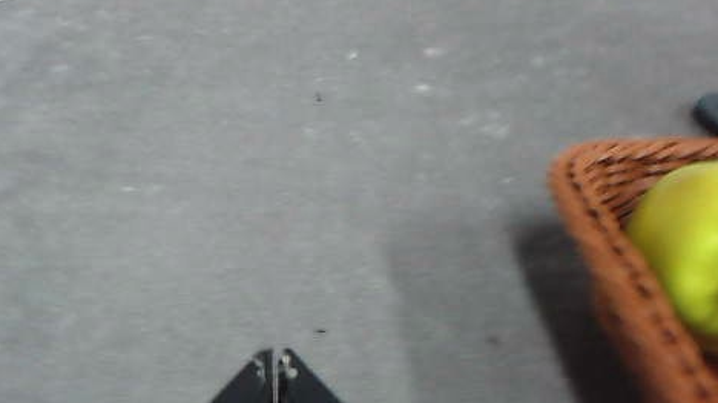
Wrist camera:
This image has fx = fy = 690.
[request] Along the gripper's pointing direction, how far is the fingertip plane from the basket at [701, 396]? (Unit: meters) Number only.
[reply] 0.047
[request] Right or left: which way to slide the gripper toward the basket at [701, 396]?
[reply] right
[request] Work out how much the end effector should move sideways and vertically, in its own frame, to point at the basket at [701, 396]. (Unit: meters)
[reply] right 0.115 and down 0.036
